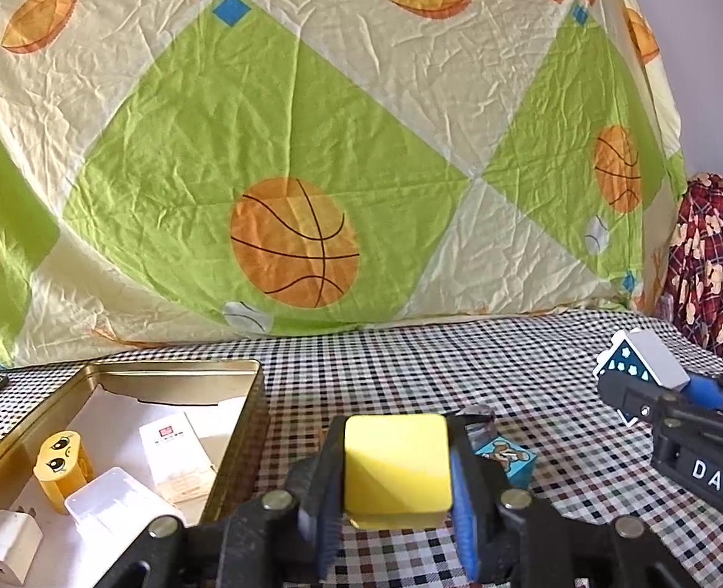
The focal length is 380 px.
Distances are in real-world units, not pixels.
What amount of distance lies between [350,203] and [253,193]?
4.57 inches

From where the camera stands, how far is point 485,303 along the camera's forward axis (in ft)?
1.751

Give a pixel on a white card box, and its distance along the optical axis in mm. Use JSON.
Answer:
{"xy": [177, 454], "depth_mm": 215}

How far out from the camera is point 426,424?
0.327 feet

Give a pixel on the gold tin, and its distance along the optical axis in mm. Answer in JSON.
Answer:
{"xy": [233, 442], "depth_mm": 204}

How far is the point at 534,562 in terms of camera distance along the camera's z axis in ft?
0.167

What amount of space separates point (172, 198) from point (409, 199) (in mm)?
289

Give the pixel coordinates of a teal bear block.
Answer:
(505, 460)

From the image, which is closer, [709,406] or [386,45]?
[709,406]

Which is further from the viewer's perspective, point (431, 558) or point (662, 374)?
point (431, 558)

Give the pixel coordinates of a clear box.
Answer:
(115, 498)

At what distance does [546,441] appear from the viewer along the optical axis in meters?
0.264

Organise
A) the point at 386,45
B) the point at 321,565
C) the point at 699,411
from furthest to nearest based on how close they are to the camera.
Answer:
the point at 386,45, the point at 699,411, the point at 321,565

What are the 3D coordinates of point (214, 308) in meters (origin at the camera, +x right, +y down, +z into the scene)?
(-0.187, 0.015, 0.456)

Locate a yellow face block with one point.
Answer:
[59,466]

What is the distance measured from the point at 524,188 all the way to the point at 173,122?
0.471m

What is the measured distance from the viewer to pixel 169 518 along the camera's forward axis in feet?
0.218

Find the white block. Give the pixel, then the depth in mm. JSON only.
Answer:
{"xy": [646, 359], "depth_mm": 141}

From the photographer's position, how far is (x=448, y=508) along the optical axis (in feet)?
0.278

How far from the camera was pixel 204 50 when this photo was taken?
1.181 feet

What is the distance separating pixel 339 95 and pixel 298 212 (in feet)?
0.500

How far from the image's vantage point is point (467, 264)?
19.97 inches

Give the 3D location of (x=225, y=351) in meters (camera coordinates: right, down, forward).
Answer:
(-0.173, 0.069, 0.456)
